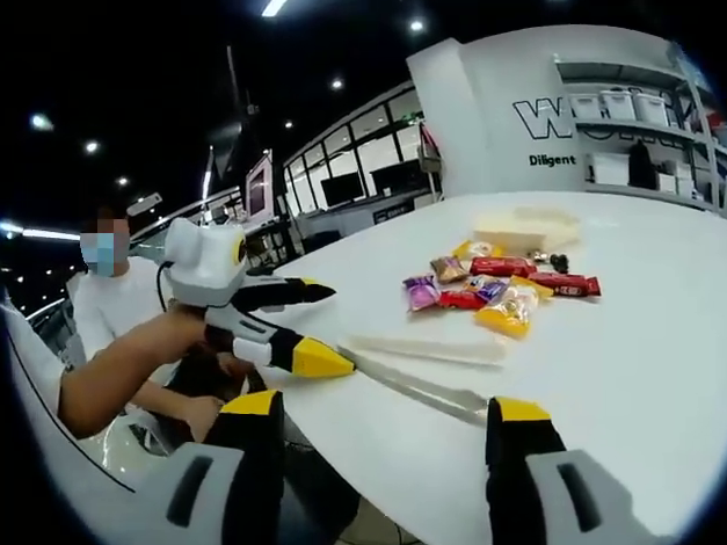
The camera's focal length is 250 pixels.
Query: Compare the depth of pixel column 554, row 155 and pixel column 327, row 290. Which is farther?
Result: I'd go with pixel column 554, row 155.
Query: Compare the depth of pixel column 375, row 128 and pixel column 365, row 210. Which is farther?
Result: I'd go with pixel column 375, row 128.
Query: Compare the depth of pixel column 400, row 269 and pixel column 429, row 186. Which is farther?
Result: I'd go with pixel column 429, row 186.
